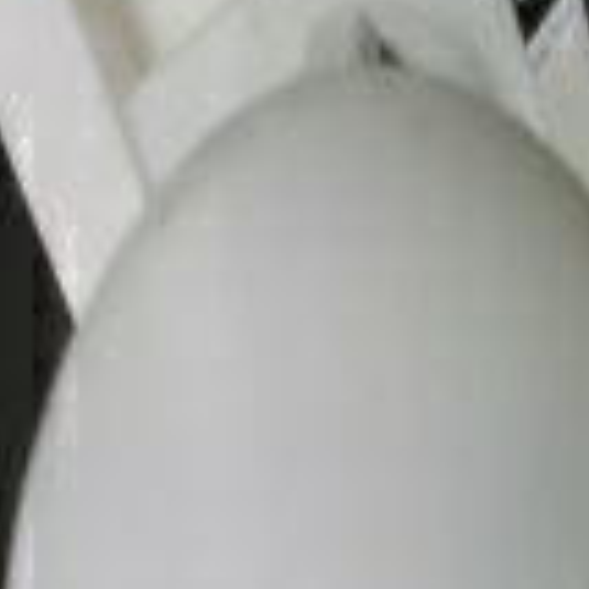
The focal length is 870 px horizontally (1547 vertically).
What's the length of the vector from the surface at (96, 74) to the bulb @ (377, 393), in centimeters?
12.2cm.
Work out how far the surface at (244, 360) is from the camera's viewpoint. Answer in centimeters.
6.1cm.
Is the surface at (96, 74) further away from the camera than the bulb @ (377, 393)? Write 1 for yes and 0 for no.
1
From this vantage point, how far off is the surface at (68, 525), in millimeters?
65mm.
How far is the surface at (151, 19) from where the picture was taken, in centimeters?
18.4cm.
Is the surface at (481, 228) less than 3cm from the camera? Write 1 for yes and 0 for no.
0
